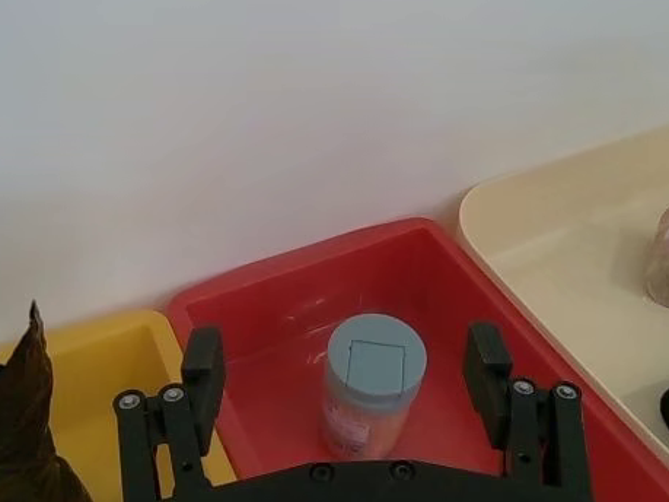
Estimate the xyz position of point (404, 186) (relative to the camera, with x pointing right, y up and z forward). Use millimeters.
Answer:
(44, 41, 368)

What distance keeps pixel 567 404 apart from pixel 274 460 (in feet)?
0.740

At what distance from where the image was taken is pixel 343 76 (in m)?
0.293

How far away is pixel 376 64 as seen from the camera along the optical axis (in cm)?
29.8

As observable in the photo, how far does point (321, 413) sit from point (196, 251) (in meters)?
0.124

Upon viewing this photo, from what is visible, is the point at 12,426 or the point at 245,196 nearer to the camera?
the point at 12,426

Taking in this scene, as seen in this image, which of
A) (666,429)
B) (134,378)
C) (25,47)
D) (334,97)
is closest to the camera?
(25,47)

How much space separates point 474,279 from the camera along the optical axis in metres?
0.345

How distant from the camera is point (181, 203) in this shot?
0.965 feet

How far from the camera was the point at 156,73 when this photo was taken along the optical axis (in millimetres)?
246

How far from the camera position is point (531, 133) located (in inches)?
15.57

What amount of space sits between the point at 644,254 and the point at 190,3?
411 mm

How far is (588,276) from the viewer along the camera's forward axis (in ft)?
1.488

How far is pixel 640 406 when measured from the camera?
0.373m

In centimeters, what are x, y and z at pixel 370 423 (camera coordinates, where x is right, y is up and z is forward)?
(1.9, -8.8, 28.7)

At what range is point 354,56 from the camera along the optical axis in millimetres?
288

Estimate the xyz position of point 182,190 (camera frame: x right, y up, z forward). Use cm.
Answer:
(-7.5, 3.0, 28.9)

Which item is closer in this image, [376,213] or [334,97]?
[334,97]

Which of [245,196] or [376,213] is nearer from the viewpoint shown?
[245,196]

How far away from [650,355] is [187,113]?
35.2 cm

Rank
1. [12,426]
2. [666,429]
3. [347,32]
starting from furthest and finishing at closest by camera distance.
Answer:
[666,429] > [347,32] > [12,426]

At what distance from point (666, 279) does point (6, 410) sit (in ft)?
1.419

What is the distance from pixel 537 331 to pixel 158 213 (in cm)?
21.3
